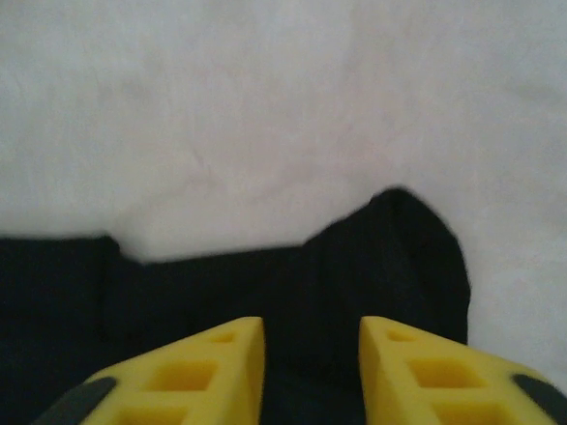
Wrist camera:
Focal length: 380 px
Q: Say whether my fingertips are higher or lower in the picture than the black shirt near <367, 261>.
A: lower
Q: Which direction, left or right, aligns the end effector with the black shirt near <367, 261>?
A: right
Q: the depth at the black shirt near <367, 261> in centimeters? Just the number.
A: 19
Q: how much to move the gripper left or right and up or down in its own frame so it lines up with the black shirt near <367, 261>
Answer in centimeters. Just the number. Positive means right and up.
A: (3, -4)
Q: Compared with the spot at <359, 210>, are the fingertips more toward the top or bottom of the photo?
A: bottom
